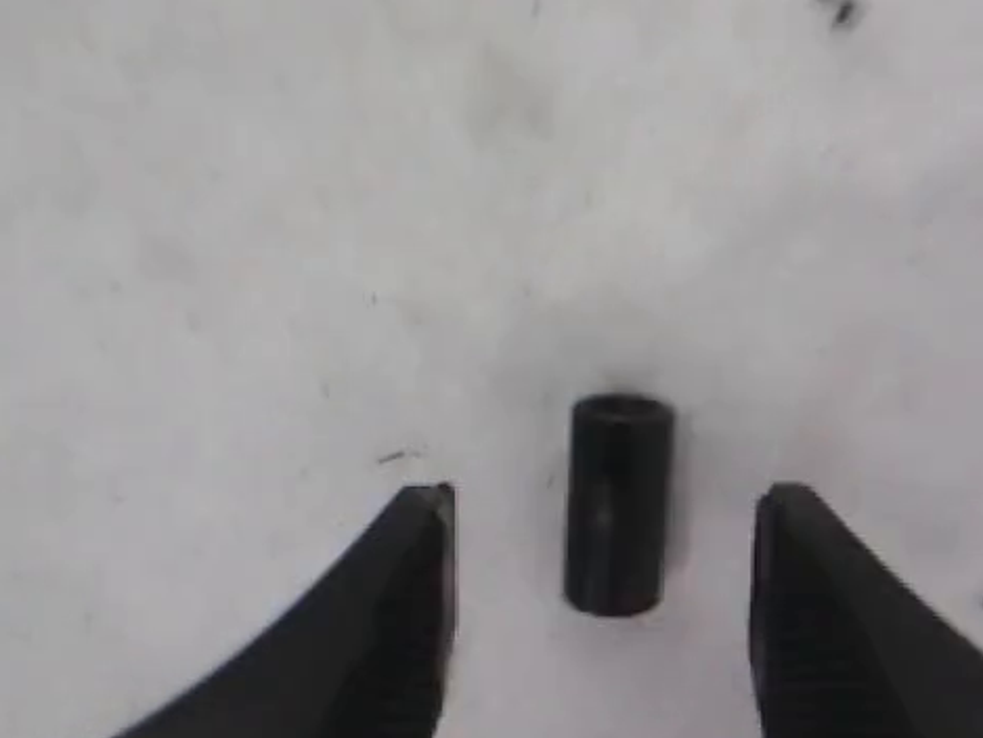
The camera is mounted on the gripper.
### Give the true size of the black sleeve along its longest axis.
4.3 centimeters

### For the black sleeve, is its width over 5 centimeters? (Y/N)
N

